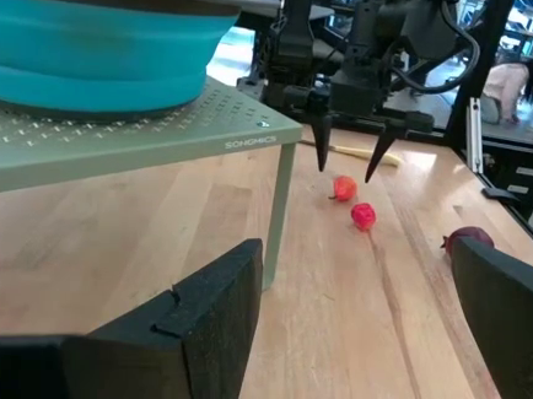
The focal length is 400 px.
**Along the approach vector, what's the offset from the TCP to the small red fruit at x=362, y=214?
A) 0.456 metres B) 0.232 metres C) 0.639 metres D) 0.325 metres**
D

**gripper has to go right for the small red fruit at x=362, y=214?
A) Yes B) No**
A

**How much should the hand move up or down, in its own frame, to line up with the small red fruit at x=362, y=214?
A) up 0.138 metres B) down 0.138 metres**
B

